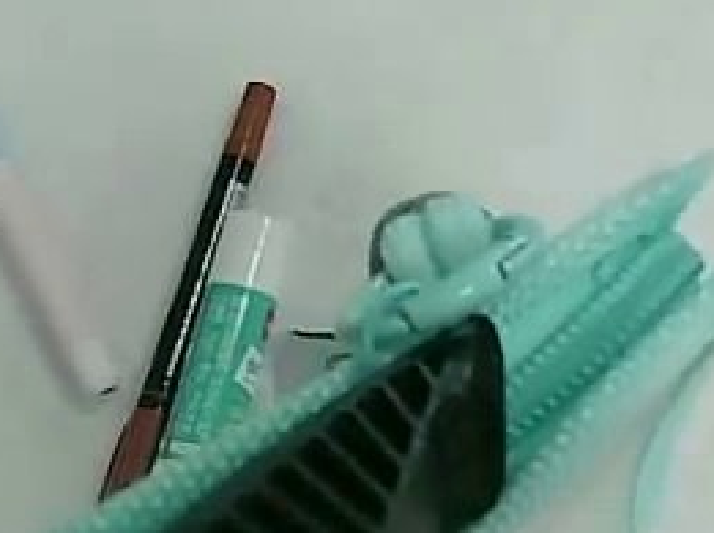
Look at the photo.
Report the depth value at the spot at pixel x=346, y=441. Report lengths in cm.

11.9

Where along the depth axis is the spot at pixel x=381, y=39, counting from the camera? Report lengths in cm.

31.5

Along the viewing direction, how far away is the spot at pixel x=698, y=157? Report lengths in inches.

11.4

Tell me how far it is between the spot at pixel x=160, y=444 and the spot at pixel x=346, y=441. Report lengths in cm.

19.3

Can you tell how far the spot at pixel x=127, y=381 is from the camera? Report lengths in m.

0.314

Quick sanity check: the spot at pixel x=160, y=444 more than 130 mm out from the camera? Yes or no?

yes

